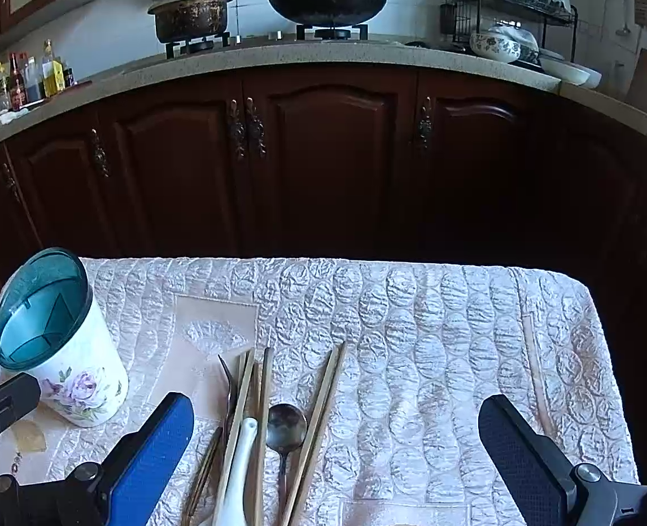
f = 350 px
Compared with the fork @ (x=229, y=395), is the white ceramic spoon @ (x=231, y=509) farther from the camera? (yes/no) no
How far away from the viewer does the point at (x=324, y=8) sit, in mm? Seen from the camera, the point at (x=324, y=8) lies at a depth of 735 mm.
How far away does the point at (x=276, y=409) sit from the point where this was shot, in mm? The distance between the lens and the point at (x=276, y=409) is 276 mm.
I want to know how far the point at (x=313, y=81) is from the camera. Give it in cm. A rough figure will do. Seen from the camera, the point at (x=313, y=81) lies at a depth of 71 cm.
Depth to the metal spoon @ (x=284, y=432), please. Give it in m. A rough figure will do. The distance between the lens and the metal spoon @ (x=284, y=432) is 0.26 m.
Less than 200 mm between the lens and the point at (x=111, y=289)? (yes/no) no
